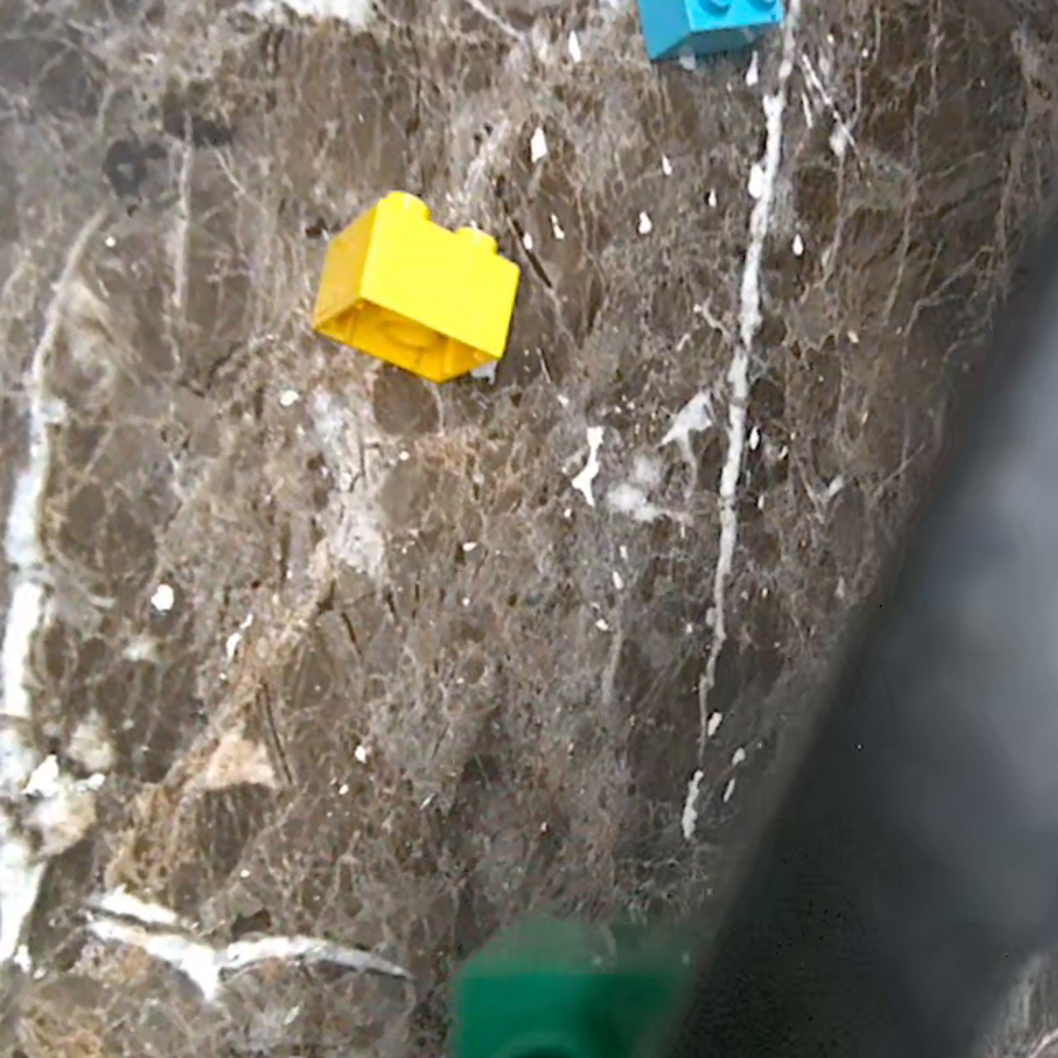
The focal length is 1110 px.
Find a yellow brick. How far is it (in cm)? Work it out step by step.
Pixel: (411, 284)
Opposite edges: (330, 249), (509, 325)
Span in pixels = √((509 − 330)² + (325 − 249)²) = 194 px
Real span ≈ 3.8 cm
Depth = focal length × real span ÷ span in pixels = 1110 × 3.8 ÷ 194 = 21.7 cm
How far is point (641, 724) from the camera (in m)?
0.30
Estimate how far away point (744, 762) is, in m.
0.32
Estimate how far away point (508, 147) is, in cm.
26.7
